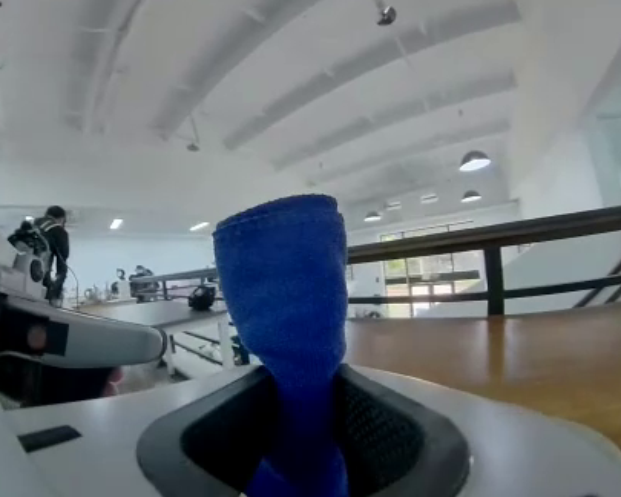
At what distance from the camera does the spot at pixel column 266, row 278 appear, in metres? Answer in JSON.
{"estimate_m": 0.09}
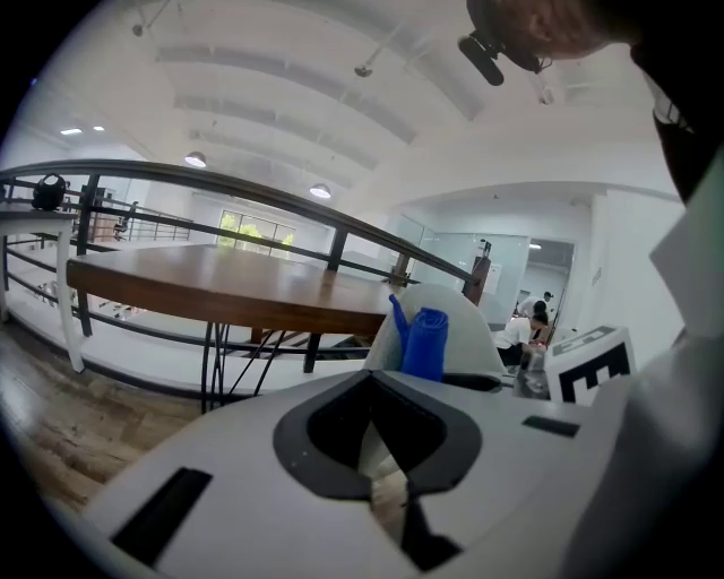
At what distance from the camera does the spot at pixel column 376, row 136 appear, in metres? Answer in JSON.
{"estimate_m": 3.06}
